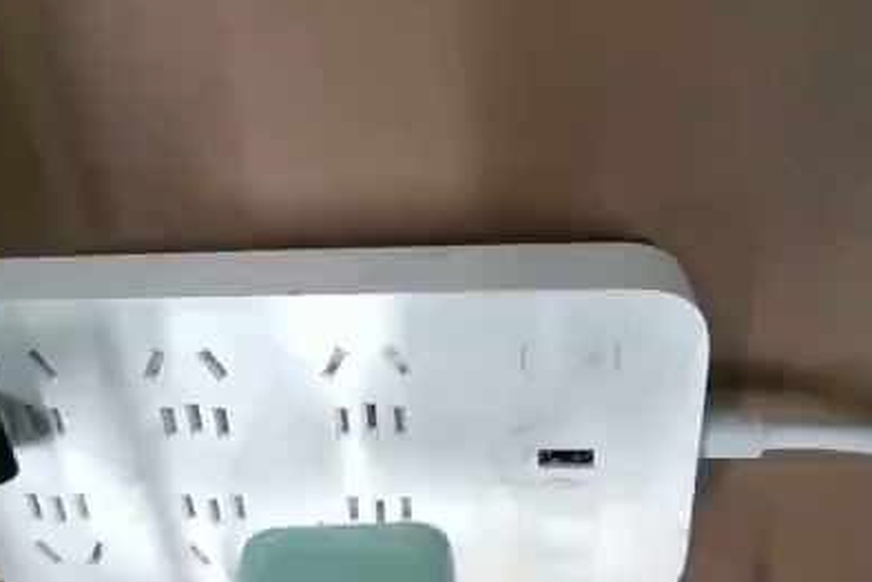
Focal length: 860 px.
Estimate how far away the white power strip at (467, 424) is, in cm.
19.7
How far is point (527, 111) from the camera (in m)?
0.19
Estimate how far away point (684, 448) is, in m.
0.19
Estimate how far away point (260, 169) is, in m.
0.20
